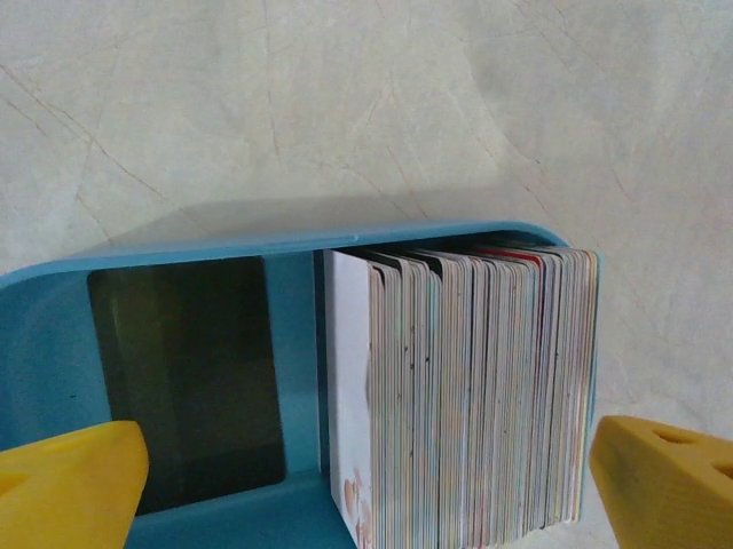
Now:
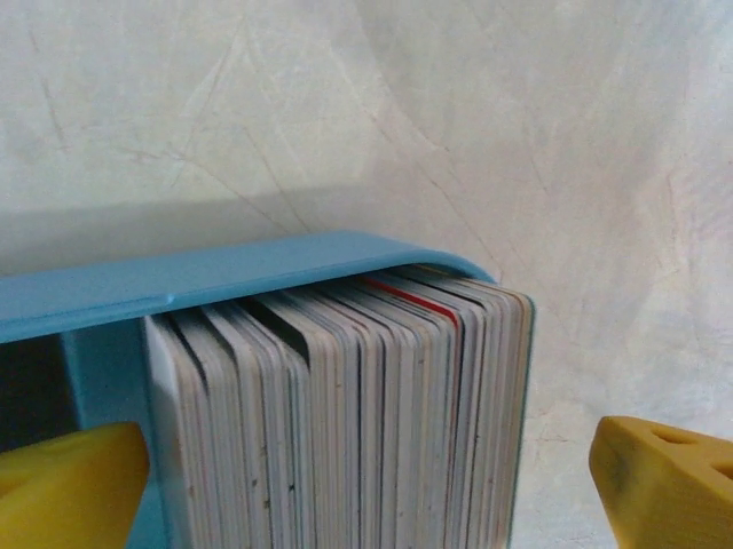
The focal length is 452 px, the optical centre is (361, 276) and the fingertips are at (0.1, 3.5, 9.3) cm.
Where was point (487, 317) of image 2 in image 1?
[563, 263]
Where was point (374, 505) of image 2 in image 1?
[480, 387]
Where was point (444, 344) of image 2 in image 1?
[531, 278]
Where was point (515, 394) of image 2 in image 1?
[587, 329]
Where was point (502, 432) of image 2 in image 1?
[576, 356]
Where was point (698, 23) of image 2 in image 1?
out of view
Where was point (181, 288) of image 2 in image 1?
[359, 236]
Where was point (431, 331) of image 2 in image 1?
[521, 268]
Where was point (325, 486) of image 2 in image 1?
[448, 363]
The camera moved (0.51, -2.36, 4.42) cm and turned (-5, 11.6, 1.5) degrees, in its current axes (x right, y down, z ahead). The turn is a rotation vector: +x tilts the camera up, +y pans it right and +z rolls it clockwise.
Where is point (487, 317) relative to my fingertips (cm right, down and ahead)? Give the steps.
Same point in image 1: (563, 263)
Lens distortion: small
Without the rotation = (563, 263) rotated by (5, -11.6, -1.5) degrees = (461, 222)
Disparity in y = 222 - 317 = -95 px
Pixels from centre = 222 - 276 = -54 px
Depth = (focal length * move down - pixels from centre * move ahead) / disparity = (452 * (-2.36) - (-54) * 4.42) / (-95) = (-1066.72 - (-238.68)) / (-95) = -828.04 / (-95) = 8.7 cm
Right of the camera = (x - centre x) * depth / focal length = (487 - 361) * 8.7 / 452 = 2.4 cm
Down from the camera = (y - centre y) * depth / focal length = (317 - 276) * 8.7 / 452 = 0.8 cm
From the fingertips = (right, down, depth) - fingertips = (2.4, 0.8, 8.7) - (0.1, 3.5, 9.3) = (2.3, -2.7, -0.6) cm
Between the fingers? no
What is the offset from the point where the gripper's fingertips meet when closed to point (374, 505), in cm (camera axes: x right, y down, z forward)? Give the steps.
Same point in image 1: (480, 387)
Lens distortion: small
Without the rotation = (480, 387) rotated by (5, -11.6, -1.5) degrees = (387, 341)
Disparity in y = 341 - 505 = -164 px
Pixels from centre = 341 - 276 = 65 px
Depth = (focal length * move down - pixels from centre * move ahead) / disparity = (452 * (-2.36) - 65 * 4.42) / (-164) = (-1066.72 - 287.3) / (-164) = -1354.02 / (-164) = 8.3 cm
Right of the camera = (x - centre x) * depth / focal length = (374 - 361) * 8.3 / 452 = 0.2 cm
Down from the camera = (y - centre y) * depth / focal length = (505 - 276) * 8.3 / 452 = 4.2 cm
From the fingertips = (right, down, depth) - fingertips = (0.2, 4.2, 8.3) - (0.1, 3.5, 9.3) = (0.1, 0.7, -1.0) cm
Between the fingers? yes
